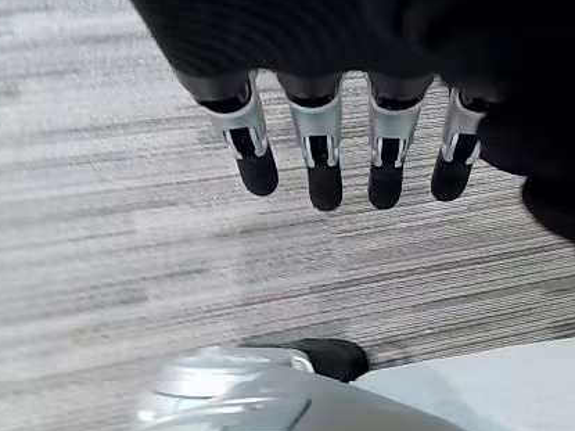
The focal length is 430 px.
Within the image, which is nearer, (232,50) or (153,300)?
(232,50)

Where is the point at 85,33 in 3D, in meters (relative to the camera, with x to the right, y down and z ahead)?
(-0.253, -0.228, 0.621)

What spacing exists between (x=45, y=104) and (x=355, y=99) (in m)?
0.39

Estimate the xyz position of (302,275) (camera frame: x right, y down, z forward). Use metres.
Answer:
(0.020, 0.076, 0.548)

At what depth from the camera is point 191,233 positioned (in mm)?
558

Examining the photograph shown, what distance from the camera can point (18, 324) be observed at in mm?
532

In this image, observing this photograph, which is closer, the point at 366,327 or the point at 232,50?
the point at 232,50

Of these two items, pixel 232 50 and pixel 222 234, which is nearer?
pixel 232 50

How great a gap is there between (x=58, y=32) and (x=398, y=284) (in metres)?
0.54

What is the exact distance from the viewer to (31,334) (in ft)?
1.74

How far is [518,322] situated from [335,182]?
1.544 ft

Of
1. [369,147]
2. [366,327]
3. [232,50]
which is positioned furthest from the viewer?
[369,147]

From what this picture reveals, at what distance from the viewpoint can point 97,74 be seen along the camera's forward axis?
607 mm

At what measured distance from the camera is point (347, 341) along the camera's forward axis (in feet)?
1.71

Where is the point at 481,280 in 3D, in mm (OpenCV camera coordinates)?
(259, 86, 546)

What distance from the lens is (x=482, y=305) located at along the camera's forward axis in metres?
0.54

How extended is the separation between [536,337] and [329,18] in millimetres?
589

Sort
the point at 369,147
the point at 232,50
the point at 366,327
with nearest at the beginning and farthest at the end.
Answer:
1. the point at 232,50
2. the point at 366,327
3. the point at 369,147

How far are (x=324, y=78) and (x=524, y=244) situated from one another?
1.830ft

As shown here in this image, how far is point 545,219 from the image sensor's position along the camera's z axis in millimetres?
67

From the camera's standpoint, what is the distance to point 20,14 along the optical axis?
62.8 cm

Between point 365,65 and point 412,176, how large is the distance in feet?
1.74

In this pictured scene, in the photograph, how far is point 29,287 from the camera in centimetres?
54.2
